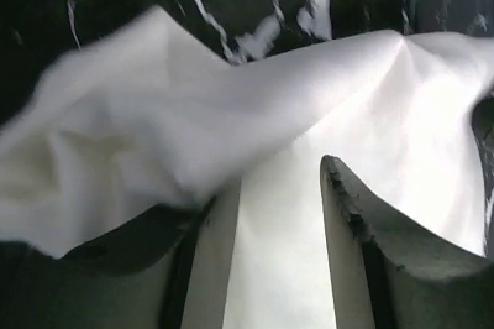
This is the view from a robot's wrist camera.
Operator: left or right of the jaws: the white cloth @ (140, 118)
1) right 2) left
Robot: 2) left
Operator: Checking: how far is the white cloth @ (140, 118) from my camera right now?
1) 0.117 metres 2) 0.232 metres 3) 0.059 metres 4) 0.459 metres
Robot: 1) 0.117 metres
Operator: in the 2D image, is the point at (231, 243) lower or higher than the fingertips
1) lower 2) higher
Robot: 1) lower
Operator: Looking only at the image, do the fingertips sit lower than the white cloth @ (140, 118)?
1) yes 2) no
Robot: 1) yes
